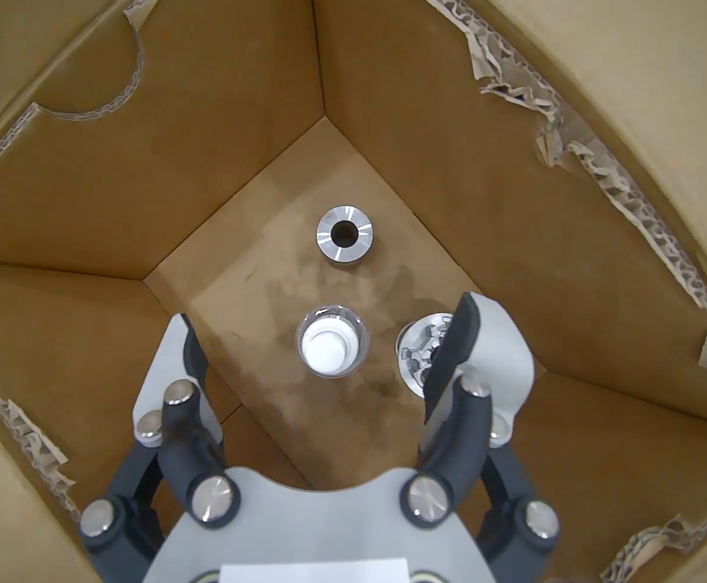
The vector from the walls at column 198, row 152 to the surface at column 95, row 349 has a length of 0.14 m.
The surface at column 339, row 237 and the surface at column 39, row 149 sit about 0.17 m from each other.
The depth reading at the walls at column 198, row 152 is 0.18 m.
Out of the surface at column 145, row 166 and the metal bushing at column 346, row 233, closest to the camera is the surface at column 145, row 166.
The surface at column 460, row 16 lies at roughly 0.10 m from the camera.
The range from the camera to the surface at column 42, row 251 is 0.15 m.
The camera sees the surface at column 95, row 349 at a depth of 0.16 m.
